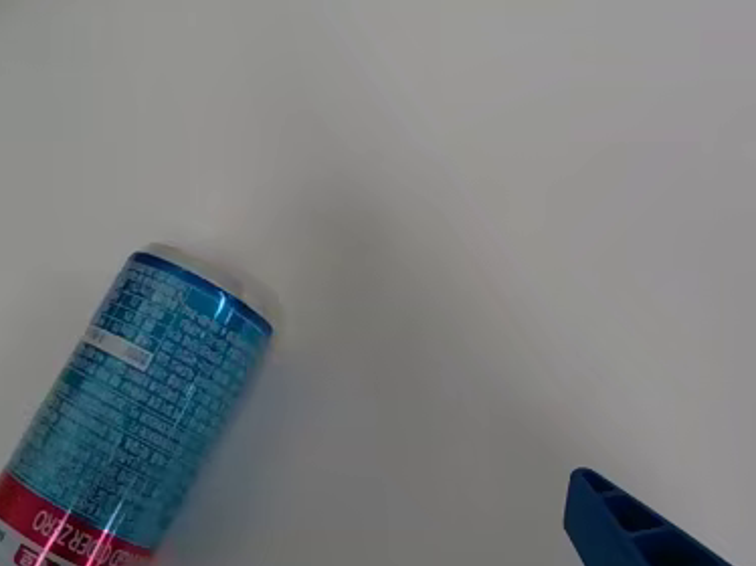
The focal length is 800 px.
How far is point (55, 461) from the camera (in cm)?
22.3
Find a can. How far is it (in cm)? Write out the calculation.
Pixel: (120, 484)
Edge pixels: (20, 440), (172, 523)
Apparent size = √((172 − 20)² + (523 − 440)²) = 173 px
Real size ≈ 5.1 cm
Distance = focal length × real size ÷ apparent size = 800 × 5.1 ÷ 173 = 23.6 cm
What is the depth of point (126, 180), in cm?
31.4
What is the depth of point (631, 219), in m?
0.269
